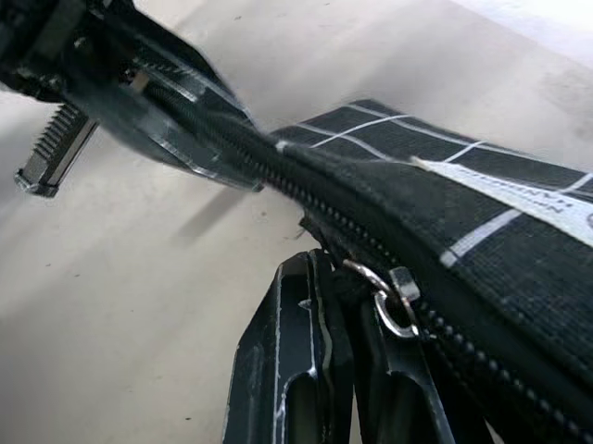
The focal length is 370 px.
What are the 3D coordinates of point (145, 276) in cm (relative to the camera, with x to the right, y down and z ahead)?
(-6.9, 2.5, 17.1)

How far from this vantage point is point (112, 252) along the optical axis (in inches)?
7.23

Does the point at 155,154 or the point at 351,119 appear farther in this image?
the point at 351,119

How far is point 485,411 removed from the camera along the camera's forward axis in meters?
0.058

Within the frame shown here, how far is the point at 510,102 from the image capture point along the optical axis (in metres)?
0.158

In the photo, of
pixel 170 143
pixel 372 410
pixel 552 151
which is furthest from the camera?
pixel 552 151

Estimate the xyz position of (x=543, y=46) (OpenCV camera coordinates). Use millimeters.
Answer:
(113, -79, 162)

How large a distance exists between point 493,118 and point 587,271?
11.7 centimetres

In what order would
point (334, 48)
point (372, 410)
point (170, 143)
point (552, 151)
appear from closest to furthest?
point (372, 410) → point (170, 143) → point (552, 151) → point (334, 48)

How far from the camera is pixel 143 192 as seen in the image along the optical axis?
0.195 m

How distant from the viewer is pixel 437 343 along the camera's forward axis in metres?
0.062

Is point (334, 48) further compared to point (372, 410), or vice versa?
point (334, 48)

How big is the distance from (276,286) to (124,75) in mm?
87

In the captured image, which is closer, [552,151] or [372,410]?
[372,410]

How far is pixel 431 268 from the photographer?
0.207ft

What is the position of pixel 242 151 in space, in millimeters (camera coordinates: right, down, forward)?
(-12, -18, 90)

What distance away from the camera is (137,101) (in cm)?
11.0

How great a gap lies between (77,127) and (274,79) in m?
0.112

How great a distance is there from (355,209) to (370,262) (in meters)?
0.011

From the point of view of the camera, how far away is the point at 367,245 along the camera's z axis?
0.071 m

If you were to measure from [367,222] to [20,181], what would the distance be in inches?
5.22

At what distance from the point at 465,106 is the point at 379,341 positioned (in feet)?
0.460

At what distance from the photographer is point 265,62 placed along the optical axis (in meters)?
0.214
